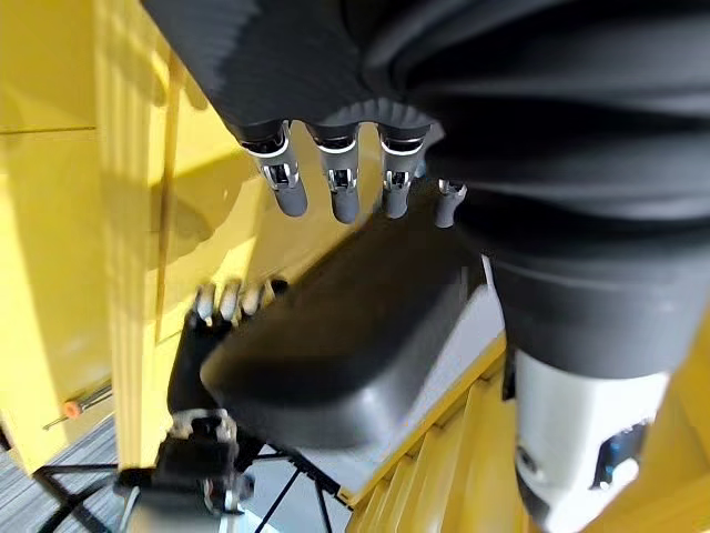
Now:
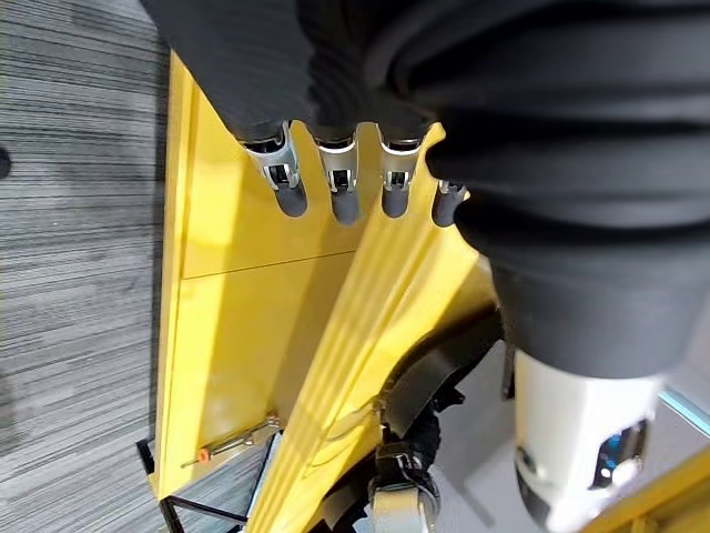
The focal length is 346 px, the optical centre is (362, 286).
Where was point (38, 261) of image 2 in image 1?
out of view
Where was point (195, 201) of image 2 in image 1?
out of view
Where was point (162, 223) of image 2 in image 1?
out of view
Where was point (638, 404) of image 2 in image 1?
on the gripper
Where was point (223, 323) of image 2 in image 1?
[33, 228]
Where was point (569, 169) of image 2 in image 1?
on the gripper
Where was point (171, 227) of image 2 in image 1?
out of view
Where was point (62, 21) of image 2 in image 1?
out of view
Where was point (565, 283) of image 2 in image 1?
on the gripper
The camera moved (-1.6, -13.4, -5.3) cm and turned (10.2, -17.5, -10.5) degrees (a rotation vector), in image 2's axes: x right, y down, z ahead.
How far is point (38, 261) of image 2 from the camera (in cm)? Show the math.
In image 1: out of view, so can't triangulate
Depth: about 63.8 cm
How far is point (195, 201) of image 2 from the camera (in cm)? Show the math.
In image 1: out of view, so can't triangulate
Depth: about 53.1 cm
